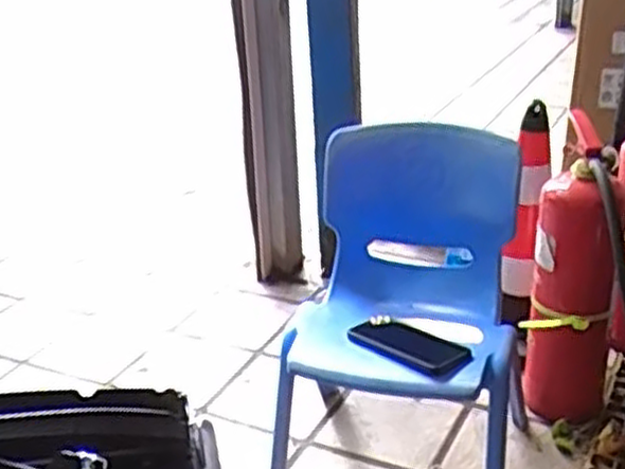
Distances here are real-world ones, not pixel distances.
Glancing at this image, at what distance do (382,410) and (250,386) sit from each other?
0.255 metres

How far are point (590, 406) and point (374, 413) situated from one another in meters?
0.364

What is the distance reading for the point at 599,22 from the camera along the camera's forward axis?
214.2cm

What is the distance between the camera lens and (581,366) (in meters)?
1.371

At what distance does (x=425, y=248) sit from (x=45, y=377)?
0.839 m

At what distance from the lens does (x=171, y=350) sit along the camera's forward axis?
1.675 m

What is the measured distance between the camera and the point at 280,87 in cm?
181.4

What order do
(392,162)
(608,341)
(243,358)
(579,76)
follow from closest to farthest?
(392,162) < (608,341) < (243,358) < (579,76)

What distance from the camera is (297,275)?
6.621 ft

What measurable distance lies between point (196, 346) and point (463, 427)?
1.876 ft

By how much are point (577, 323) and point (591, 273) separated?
81 millimetres

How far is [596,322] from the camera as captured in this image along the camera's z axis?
133.7 centimetres

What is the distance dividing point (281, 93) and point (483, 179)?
726 mm

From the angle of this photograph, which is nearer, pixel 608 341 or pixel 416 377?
pixel 416 377

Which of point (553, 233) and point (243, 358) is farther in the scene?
point (243, 358)

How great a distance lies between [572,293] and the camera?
1.360m

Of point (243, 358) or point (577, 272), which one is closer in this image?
point (577, 272)

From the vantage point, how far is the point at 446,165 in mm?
1220

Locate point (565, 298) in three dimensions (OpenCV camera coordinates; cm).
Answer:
(40.8, 10.3, 136.3)

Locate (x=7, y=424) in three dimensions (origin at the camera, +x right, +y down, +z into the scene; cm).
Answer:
(-41.9, 26.1, 113.0)

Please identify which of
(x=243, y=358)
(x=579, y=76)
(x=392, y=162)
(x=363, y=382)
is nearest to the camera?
(x=363, y=382)

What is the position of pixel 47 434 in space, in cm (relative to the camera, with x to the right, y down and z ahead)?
(-36.5, 27.5, 112.9)

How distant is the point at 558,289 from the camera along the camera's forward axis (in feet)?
4.452
